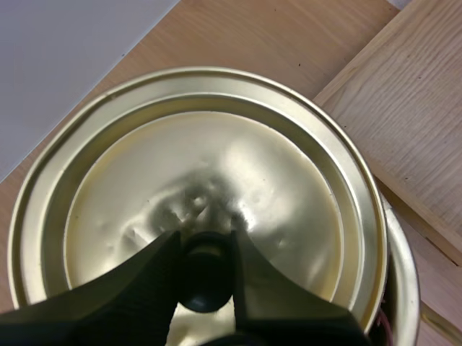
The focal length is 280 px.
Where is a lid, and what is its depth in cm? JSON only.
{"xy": [191, 151], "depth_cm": 14.0}
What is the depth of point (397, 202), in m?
0.197
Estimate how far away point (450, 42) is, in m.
0.214
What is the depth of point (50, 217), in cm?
12.9
